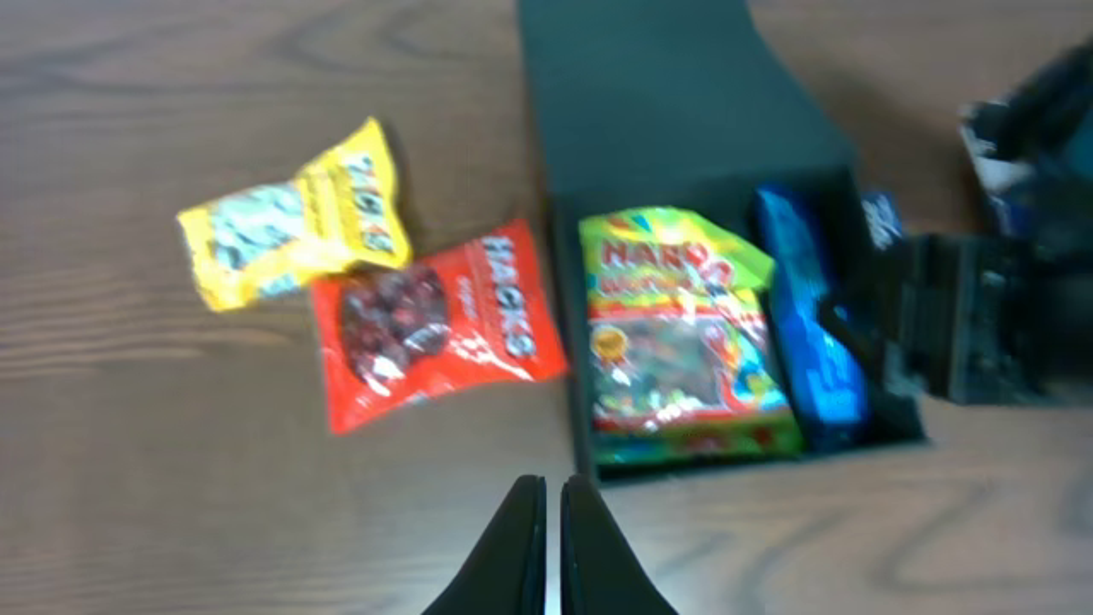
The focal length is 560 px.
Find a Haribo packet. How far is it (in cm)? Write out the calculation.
Position in the image: (692, 400)
Opposite edges: (681, 208), (698, 454)
Span in pixels = sqrt((698 - 681)^2 + (454 - 208)^2) = 247 px
Real span: about 16.6 cm
Depth = focal length * real span / span in pixels = 560 * 16.6 / 247 = 37.6 cm
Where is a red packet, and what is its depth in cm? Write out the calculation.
Position in the image: (434, 330)
Opposite edges: (323, 356), (544, 296)
Span in pixels = sqrt((544 - 323)^2 + (356 - 296)^2) = 229 px
Real span: about 15.5 cm
Depth = focal length * real span / span in pixels = 560 * 15.5 / 229 = 37.9 cm
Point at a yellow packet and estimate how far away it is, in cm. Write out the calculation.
Position in the image: (282, 233)
Opposite edges: (189, 247), (397, 189)
Span in pixels = sqrt((397 - 189)^2 + (247 - 189)^2) = 216 px
Real span: about 15.1 cm
Depth = focal length * real span / span in pixels = 560 * 15.1 / 216 = 39.1 cm
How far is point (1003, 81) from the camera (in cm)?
46.2
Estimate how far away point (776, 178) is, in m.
0.36
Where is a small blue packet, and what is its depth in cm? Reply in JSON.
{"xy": [822, 366], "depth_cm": 35.4}
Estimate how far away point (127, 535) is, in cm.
36.5
